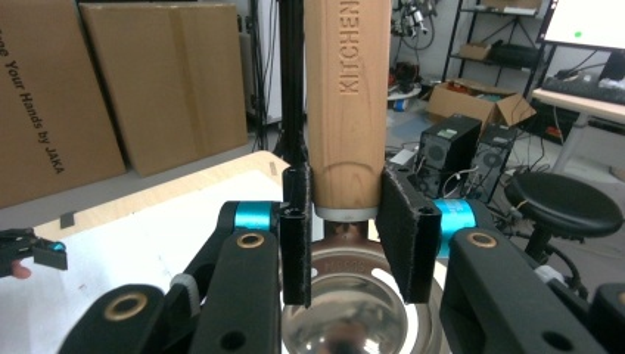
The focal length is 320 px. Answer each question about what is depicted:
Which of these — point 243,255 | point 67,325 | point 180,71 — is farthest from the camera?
point 180,71

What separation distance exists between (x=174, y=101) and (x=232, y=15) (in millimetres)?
618

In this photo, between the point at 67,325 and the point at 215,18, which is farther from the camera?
the point at 215,18

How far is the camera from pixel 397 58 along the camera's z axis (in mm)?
3531

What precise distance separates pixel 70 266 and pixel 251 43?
1880 millimetres

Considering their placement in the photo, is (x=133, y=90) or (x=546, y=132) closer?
(x=133, y=90)

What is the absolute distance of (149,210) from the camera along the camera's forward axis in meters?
0.596

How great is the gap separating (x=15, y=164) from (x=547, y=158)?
10.418 ft

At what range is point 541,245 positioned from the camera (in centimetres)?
113.4

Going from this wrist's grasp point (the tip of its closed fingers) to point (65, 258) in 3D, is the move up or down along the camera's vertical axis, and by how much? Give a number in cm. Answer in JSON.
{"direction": "down", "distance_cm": 9.2}

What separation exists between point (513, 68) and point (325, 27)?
131.10 inches

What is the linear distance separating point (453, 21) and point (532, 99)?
1.065 m

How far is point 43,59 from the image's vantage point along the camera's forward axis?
147.9 centimetres

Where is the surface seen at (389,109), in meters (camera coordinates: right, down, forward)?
(0.741, -0.635, 3.059)

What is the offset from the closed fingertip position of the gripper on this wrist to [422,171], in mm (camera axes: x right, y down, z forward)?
(592, -32, 1635)

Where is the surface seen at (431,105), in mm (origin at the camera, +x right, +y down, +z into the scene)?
(1007, -601, 2708)

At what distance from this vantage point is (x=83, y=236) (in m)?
0.532

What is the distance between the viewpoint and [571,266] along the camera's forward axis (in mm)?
1176

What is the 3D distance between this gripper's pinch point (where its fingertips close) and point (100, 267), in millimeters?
507

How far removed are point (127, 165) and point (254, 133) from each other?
35.54 inches

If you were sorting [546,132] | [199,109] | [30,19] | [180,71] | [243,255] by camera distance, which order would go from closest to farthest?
[243,255] < [30,19] < [180,71] < [199,109] < [546,132]

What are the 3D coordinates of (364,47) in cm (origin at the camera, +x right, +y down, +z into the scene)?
(1.5, -3.6, 8.9)

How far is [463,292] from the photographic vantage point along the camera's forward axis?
0.212 ft

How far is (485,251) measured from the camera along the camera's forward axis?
6.2 centimetres

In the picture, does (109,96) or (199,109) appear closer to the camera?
(109,96)

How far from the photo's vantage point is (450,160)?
1.655 meters

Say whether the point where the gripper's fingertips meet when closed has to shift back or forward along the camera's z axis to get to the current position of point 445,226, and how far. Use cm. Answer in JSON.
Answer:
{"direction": "back", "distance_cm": 3.4}
